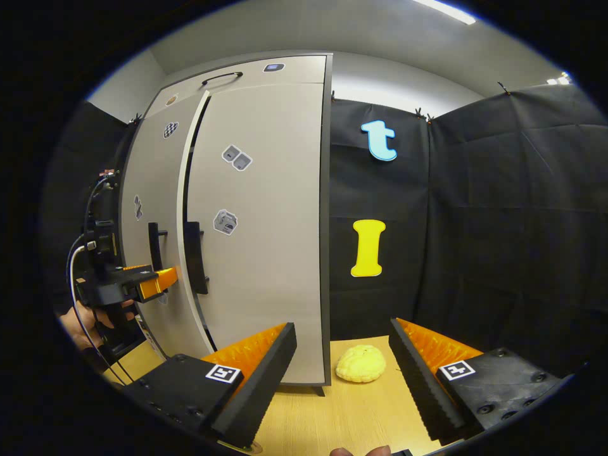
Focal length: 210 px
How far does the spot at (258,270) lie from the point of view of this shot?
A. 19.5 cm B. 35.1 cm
B.
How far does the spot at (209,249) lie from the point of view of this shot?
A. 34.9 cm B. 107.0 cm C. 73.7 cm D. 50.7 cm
A.
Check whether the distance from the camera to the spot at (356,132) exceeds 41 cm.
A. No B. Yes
B.
